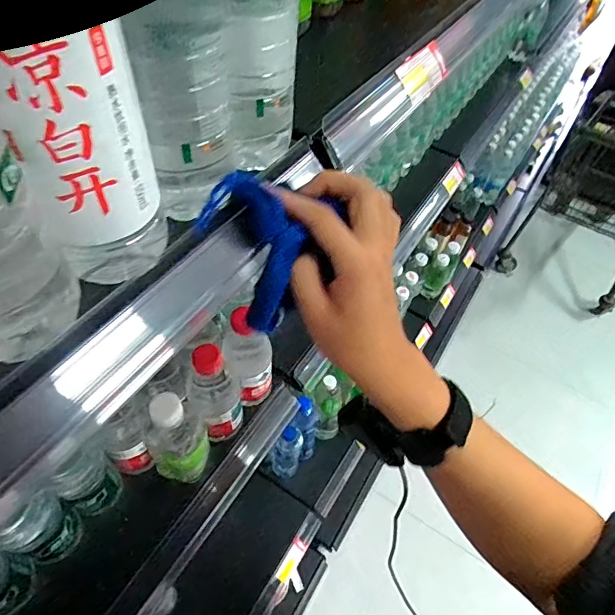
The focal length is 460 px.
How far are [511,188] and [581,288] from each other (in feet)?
1.70

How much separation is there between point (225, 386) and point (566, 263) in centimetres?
184.8

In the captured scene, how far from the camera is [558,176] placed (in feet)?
6.11

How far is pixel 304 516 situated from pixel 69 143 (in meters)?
1.07

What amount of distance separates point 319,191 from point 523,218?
2046mm

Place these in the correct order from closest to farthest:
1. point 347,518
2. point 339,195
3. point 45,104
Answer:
point 45,104 < point 339,195 < point 347,518

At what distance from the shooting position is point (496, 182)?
1.71m

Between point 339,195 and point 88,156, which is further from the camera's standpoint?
point 339,195

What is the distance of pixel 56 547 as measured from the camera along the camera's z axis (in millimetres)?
480

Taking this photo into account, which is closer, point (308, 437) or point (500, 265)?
point (308, 437)

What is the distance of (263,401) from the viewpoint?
636mm

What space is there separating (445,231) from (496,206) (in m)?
0.45

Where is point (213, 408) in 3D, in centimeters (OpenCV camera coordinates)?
(-11.1, 12.0, 54.1)

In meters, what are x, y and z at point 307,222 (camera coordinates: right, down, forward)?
(0.000, -0.058, 0.310)

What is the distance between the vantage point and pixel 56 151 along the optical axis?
0.18 m

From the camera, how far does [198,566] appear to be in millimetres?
989

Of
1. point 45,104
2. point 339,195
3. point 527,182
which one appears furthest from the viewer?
point 527,182

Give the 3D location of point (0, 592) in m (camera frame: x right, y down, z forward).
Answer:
(-0.297, 0.276, 0.441)

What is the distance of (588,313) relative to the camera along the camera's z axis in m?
1.92

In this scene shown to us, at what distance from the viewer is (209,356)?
0.49 metres

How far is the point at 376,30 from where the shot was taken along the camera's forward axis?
622 millimetres

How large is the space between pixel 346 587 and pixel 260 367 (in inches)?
41.24

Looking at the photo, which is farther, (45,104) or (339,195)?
(339,195)
